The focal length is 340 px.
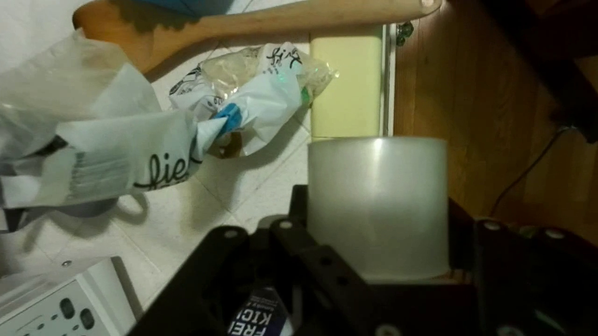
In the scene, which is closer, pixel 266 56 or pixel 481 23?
pixel 266 56

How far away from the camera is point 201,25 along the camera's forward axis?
273 mm

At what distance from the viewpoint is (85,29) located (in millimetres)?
303

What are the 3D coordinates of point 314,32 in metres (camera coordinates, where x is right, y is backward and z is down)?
(0.010, -0.262, -0.105)

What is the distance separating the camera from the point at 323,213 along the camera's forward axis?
12.9 cm

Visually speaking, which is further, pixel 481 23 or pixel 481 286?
pixel 481 23

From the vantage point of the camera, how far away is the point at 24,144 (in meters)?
0.128

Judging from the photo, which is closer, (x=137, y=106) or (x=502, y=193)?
(x=137, y=106)

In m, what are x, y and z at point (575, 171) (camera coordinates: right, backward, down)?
(0.830, -1.037, 0.008)

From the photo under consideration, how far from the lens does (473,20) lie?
1007 millimetres

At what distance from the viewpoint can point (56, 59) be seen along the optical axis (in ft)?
0.489

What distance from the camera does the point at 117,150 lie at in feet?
0.470

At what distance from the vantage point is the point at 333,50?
0.262m

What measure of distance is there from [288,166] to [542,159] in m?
1.062

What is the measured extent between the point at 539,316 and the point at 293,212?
0.086 metres

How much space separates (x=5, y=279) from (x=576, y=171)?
4.375ft

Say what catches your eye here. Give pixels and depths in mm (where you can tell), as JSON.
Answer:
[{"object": "wide translucent whitish roll", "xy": [378, 205]}, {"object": "plastic bag", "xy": [262, 94], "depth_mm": 229}]

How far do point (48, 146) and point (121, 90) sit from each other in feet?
0.156
